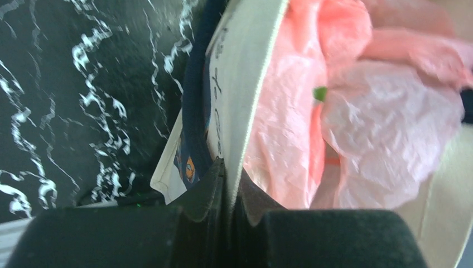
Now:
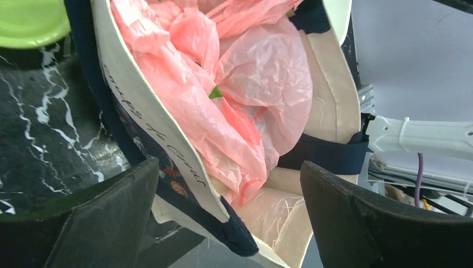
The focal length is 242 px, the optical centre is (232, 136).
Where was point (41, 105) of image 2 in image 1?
[169, 54]
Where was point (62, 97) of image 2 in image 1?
[187, 51]
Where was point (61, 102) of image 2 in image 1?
[185, 56]
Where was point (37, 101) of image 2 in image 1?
[167, 50]
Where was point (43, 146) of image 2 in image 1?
[162, 92]
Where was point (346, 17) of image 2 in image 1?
out of view
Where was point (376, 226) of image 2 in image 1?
on the gripper
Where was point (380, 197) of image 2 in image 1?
on the gripper
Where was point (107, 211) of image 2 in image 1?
on the gripper
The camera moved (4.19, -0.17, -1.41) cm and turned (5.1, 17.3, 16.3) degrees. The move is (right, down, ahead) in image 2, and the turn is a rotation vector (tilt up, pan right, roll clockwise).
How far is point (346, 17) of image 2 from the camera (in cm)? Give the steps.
Match in image 1: out of view, so can't triangulate
Estimated depth ≈ 51.8 cm
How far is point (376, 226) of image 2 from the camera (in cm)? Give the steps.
Match in image 1: it moves with the camera, so can't triangulate
Estimated depth ≈ 7.2 cm
